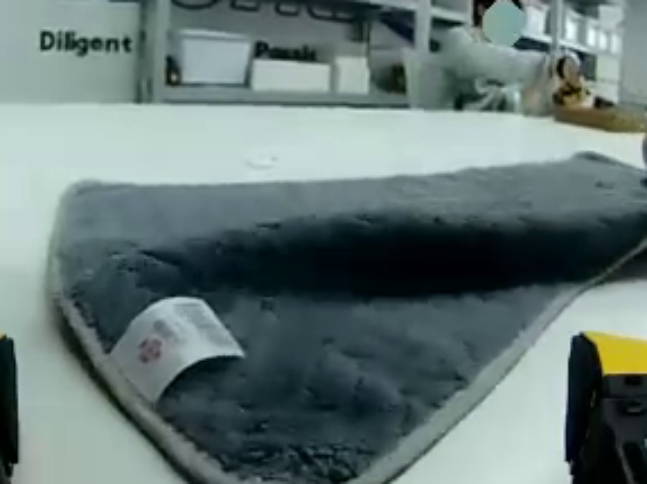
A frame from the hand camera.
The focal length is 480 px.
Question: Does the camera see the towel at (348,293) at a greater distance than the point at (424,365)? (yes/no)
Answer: Yes.

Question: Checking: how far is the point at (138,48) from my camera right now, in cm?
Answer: 237.1

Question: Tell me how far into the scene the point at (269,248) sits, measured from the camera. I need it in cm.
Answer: 24.2

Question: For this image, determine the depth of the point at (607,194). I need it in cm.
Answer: 43.7

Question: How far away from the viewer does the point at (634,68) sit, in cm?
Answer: 512.4

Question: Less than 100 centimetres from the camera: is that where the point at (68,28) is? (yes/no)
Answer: No.

